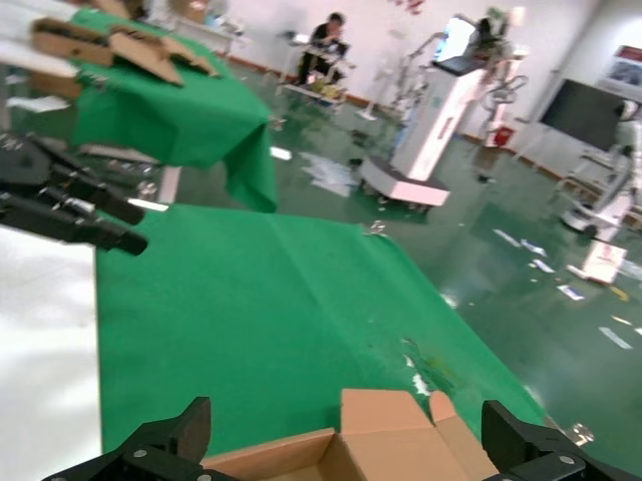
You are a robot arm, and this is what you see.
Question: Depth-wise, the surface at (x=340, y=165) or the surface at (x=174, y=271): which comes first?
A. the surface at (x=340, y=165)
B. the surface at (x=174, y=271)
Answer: B.

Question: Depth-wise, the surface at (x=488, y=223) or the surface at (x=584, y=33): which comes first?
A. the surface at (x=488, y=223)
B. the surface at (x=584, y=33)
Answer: A.

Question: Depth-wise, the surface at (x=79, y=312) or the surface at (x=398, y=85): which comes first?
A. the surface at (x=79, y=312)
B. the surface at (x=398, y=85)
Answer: A.

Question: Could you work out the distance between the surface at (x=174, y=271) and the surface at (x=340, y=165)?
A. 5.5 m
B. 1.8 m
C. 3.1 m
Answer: C.

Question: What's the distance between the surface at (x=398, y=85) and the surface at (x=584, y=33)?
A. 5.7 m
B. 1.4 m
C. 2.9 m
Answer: C.

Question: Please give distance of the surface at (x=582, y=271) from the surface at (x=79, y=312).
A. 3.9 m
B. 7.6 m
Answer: A.

